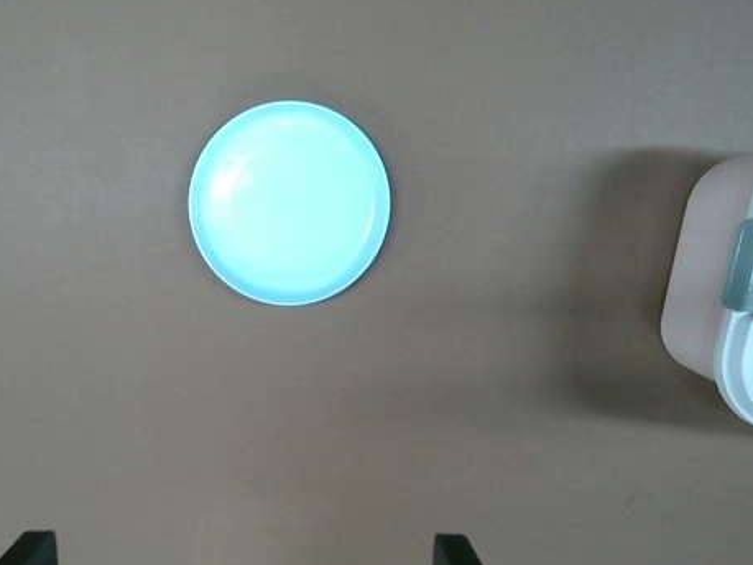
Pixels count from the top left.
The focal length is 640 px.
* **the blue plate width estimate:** 18.4 centimetres
